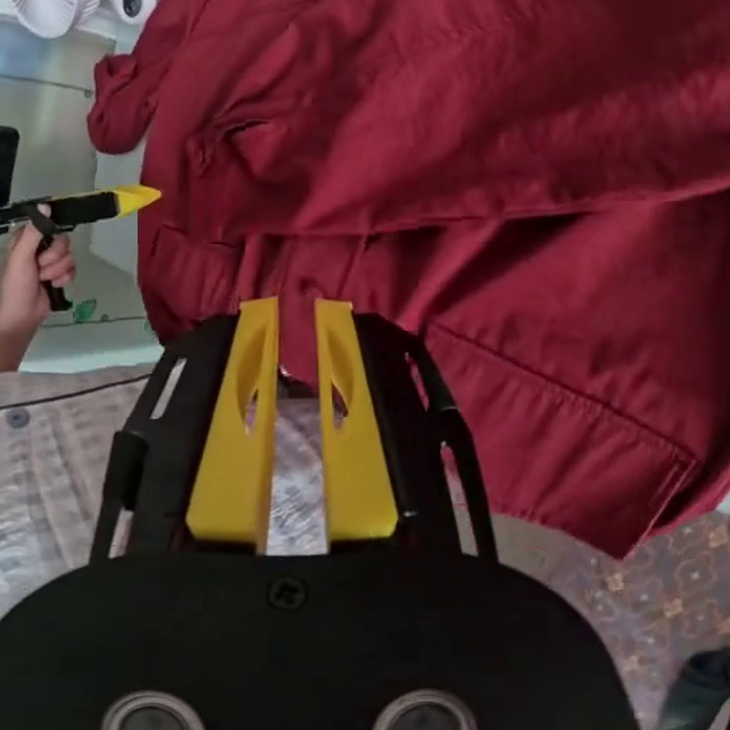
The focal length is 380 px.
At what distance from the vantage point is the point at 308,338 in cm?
28.3

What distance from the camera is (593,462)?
21.1 cm

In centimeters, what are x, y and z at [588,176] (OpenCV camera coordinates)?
(12.2, -9.1, 16.6)

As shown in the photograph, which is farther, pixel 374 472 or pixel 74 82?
pixel 74 82

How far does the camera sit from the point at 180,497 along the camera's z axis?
63 millimetres

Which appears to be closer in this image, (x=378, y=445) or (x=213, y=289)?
(x=378, y=445)

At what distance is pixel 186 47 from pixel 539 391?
507 millimetres

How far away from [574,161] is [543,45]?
8.0cm

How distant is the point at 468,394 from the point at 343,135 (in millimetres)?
193

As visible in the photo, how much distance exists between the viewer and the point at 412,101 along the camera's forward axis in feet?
0.678

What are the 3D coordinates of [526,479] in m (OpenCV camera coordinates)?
(0.107, 0.076, 0.236)

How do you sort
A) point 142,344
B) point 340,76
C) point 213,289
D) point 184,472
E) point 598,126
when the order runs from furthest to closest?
point 142,344
point 213,289
point 340,76
point 598,126
point 184,472

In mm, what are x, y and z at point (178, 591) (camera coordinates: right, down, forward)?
(-25, 35, 46)

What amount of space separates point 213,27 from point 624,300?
0.469 meters

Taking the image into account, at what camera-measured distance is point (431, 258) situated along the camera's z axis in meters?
0.229

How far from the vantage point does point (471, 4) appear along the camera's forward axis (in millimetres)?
172

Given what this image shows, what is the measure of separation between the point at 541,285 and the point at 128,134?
0.594 meters

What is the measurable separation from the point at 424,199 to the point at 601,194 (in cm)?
10.3

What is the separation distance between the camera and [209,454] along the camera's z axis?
0.234ft

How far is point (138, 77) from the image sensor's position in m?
0.367

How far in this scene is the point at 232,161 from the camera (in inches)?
11.45

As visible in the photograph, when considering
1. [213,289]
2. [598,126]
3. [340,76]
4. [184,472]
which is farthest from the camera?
[213,289]

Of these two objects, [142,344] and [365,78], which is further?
[142,344]
